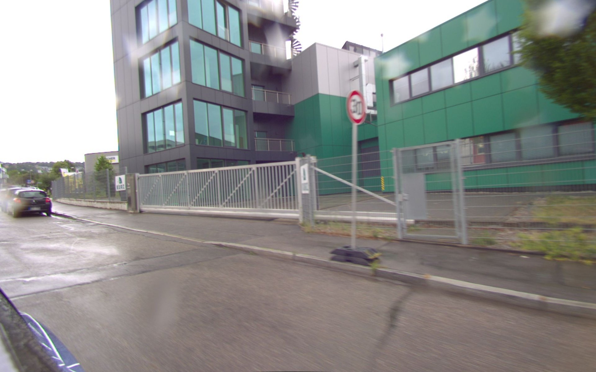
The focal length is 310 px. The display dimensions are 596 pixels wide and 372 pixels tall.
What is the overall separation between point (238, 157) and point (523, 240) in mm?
20415

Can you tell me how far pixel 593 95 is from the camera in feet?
23.9

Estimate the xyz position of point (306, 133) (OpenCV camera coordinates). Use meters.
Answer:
(1.14, -4.39, 27.07)

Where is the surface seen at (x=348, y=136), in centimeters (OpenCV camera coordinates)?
(478, -414, 2700)

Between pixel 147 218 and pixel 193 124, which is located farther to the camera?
pixel 193 124

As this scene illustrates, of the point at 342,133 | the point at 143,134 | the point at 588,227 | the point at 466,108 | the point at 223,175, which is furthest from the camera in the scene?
the point at 342,133

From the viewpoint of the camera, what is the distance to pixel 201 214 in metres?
13.8

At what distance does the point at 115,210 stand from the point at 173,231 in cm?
1008

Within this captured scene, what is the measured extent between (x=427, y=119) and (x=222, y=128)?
14438mm

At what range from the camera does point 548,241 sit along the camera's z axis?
224 inches

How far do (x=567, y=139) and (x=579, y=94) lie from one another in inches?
207

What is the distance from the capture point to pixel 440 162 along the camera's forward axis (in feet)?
21.3

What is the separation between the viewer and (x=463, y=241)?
21.3 ft

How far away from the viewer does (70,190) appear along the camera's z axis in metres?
25.2

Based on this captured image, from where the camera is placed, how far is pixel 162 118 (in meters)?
22.9

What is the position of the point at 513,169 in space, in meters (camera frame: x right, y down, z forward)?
(9.20, -0.63, 12.93)

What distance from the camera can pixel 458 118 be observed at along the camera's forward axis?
48.4ft

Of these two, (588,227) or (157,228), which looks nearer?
(588,227)

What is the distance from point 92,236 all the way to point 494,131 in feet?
52.8

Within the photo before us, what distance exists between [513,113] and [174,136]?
19.8 m

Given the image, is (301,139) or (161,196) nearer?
(161,196)

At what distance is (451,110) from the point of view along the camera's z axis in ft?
49.2

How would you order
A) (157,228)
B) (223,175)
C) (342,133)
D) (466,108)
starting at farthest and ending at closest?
(342,133) > (466,108) > (223,175) > (157,228)
